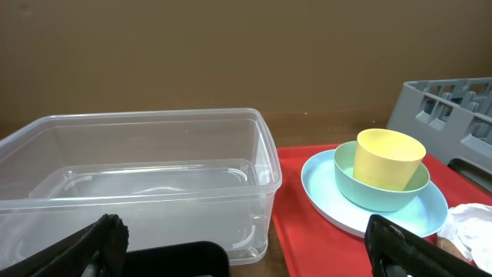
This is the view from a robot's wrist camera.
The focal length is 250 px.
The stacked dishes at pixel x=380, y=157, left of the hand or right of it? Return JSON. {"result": "right"}
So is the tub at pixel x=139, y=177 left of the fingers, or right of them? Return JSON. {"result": "left"}
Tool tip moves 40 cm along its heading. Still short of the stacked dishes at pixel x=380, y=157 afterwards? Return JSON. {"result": false}
